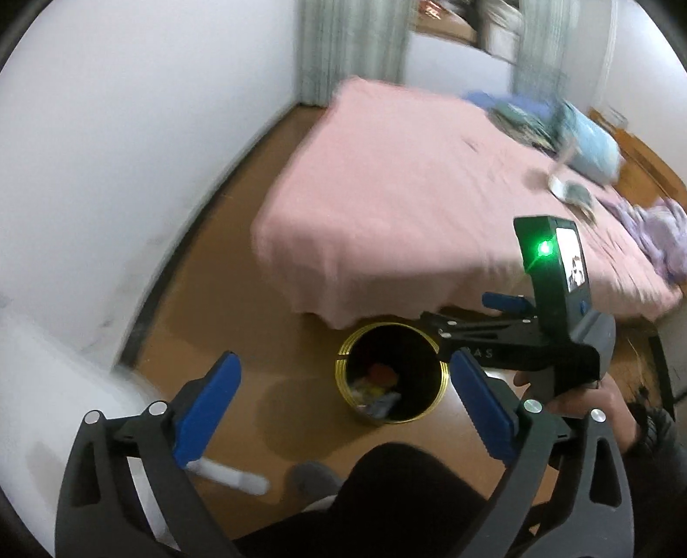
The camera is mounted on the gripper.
Query: Depth of the spot at [187, 409] from the viewer (millimeters)? Answer in JSON.
Result: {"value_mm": 69}
Query: is the spot at [329, 258] closer than 1000 mm to the camera
Answer in JSON.
Result: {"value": true}
Query: Distance of the spot at [440, 271] relative to the spot at [497, 100] (millimeters)? Answer in JSON.
Result: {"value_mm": 2777}
Query: closer to camera: the spot at [497, 100] or the spot at [425, 317]? Answer in JSON.
Result: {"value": "spot at [425, 317]"}
